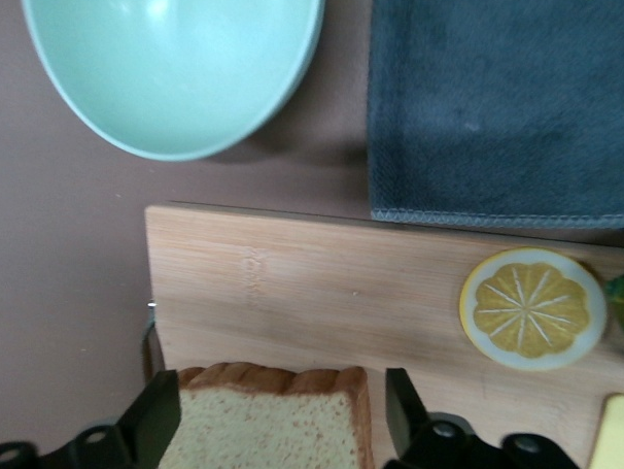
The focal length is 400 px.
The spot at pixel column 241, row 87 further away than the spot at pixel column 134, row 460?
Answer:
yes
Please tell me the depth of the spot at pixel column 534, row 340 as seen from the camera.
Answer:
Approximately 17.9 cm.
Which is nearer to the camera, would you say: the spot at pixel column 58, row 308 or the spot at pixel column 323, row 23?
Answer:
Going with the spot at pixel column 323, row 23.
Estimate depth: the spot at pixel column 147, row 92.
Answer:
19.5 cm, roughly.
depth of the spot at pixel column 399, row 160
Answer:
Around 18.2 cm.
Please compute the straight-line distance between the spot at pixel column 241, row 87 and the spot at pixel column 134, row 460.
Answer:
approx 15.3 cm
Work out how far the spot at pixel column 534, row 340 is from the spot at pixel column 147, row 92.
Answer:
Somewhere around 21.7 cm.
